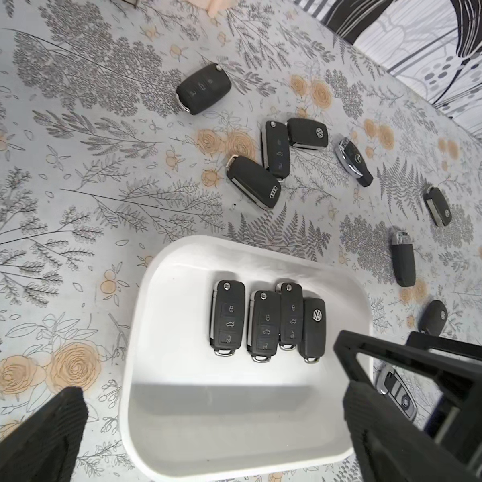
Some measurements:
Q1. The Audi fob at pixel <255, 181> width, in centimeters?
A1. About 3.4 centimeters.

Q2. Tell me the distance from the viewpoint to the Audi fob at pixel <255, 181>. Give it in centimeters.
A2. About 30.1 centimeters.

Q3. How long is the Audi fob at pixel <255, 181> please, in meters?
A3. About 0.069 meters.

